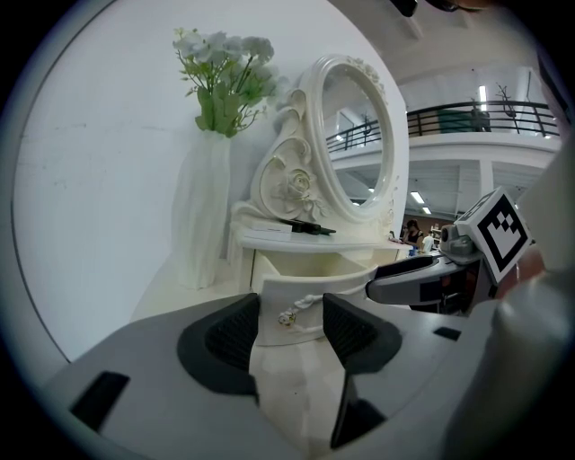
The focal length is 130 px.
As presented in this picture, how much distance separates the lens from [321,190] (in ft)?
1.077

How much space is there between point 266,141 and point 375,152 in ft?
1.592

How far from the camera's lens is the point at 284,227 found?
0.693 ft

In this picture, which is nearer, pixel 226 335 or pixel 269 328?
pixel 226 335

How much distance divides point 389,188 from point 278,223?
0.555 metres

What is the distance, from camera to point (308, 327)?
103 millimetres

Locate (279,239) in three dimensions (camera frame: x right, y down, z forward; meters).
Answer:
(-0.011, 0.013, 0.161)

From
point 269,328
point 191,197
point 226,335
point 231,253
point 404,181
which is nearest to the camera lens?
point 226,335

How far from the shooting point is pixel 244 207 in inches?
9.59

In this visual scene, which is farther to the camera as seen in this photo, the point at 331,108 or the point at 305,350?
the point at 331,108

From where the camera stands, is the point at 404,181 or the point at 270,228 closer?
the point at 270,228

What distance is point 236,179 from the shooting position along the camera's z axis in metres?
0.267

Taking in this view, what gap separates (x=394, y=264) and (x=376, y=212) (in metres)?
0.376

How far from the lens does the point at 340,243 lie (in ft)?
0.675

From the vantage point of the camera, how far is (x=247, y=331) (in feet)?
0.241

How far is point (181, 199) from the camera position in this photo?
0.129 metres

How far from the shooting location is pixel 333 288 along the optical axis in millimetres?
102

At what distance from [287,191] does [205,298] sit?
0.758 feet

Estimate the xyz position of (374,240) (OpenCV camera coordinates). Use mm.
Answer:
(355, 48, 511)

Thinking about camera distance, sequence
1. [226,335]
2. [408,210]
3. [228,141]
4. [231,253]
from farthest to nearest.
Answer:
1. [408,210]
2. [231,253]
3. [228,141]
4. [226,335]

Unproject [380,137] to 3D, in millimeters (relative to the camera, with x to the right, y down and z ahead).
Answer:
(420, -419, 484)

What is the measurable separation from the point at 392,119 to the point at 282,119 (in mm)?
619

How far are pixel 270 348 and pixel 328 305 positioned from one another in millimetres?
74
